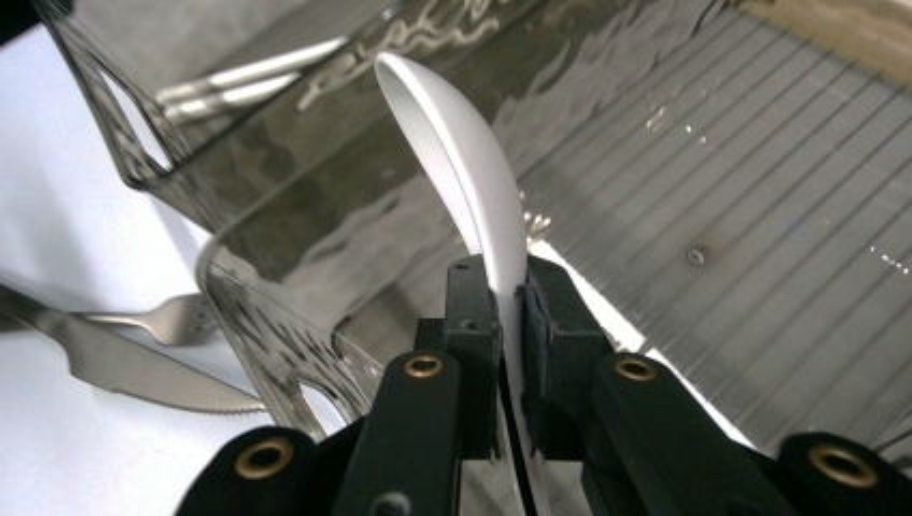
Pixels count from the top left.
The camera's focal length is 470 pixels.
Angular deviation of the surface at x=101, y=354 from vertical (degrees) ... 86 degrees
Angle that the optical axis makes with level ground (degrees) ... 64 degrees
